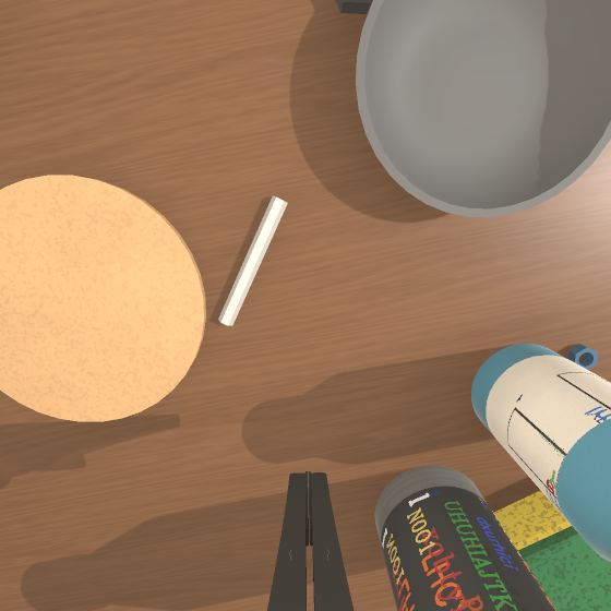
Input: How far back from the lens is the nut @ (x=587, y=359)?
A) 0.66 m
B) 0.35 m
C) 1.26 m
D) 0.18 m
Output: D
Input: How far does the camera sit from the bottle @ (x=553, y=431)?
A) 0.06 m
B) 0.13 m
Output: B
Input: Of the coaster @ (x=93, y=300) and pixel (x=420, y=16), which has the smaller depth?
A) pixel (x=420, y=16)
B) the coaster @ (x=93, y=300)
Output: A
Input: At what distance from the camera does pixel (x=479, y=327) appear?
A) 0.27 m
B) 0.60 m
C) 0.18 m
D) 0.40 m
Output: C
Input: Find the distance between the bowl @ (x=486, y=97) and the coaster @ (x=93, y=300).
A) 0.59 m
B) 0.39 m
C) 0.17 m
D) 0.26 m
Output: C
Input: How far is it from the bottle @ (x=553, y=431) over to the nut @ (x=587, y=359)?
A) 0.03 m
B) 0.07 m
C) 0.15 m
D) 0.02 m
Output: B
